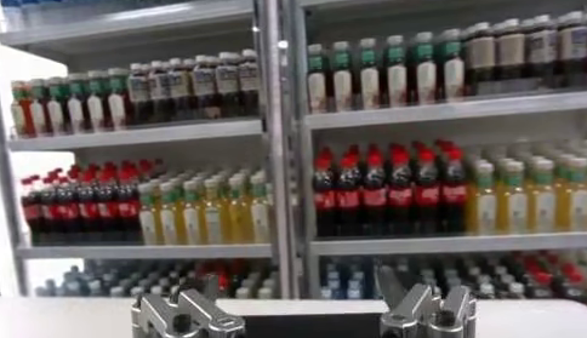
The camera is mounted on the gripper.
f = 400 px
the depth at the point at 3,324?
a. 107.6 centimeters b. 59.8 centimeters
b

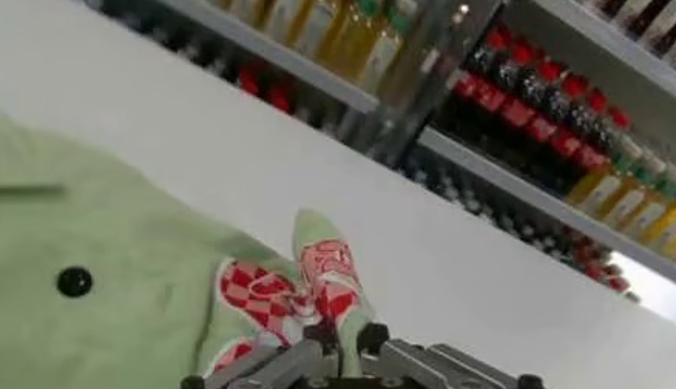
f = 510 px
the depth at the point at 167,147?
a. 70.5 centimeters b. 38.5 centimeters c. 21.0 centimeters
b

